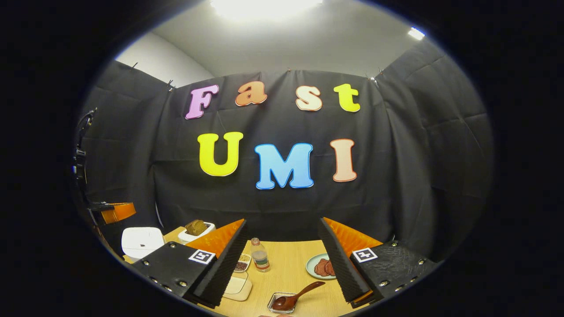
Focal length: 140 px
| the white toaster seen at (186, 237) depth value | 410 mm. |
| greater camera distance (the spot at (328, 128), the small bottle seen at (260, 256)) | The spot at (328, 128). |
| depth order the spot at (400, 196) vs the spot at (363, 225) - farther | The spot at (363, 225). |
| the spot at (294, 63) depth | 1886 mm. |
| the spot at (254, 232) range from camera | 762 mm. |
